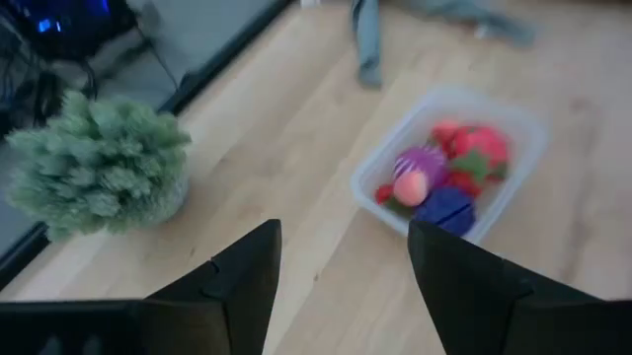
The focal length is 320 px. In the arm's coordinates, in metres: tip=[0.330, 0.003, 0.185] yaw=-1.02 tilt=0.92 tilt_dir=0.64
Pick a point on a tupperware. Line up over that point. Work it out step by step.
Tupperware: at (464, 101)
Going straight down, the gripper lands at: (359, 323)
Offset right in the picture ~ 0.127 m
Offset up in the picture ~ 0.207 m
Picture right, in the arm's axes = (cos(yaw), sin(yaw)) = (cos(-1.02), sin(-1.02)) = (0.523, -0.852)
Picture up, in the arm's axes = (-sin(yaw), cos(yaw)) = (0.852, 0.523)
Move = offset right * picture right + offset up * picture up = 0.127 * (0.523, -0.852) + 0.207 * (0.852, 0.523) = (0.243, 0.000) m
Target = tip + move = (0.330, 0.003) + (0.243, 0.000) = (0.573, 0.003) m
Distance to move = sqrt(0.243**2 + 0.000**2) = 0.243 m
Lined up before the move (within 0.02 m)? 0.243 >= 0.02, so no
